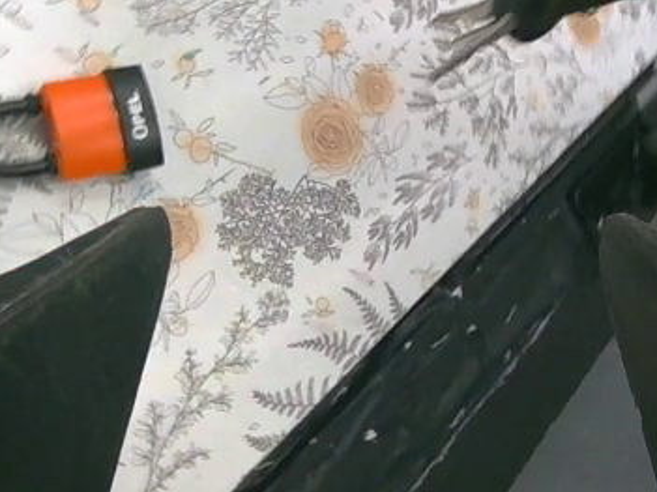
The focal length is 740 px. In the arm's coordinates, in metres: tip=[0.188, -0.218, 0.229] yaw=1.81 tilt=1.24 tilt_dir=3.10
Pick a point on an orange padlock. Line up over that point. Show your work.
Orange padlock: pixel (102, 124)
Spot straight below the gripper: (72, 280)
Offset right in the image ~ -0.002 m
Offset up in the image ~ 0.062 m
Image right, in the arm's axes = (cos(yaw), sin(yaw)) = (cos(1.81), sin(1.81)) = (-0.237, 0.972)
Image up, in the arm's axes = (-sin(yaw), cos(yaw)) = (-0.972, -0.237)
Move = offset right * image right + offset up * image up = -0.002 * (-0.237, 0.972) + 0.062 * (-0.972, -0.237) = (-0.060, -0.017) m
New position = tip + move = (0.188, -0.218) + (-0.060, -0.017) = (0.128, -0.235) m
Distance to move = sqrt((-0.060)**2 + (-0.017)**2) = 0.062 m
Already lined up (within 0.02 m)? 0.062 >= 0.02, so no
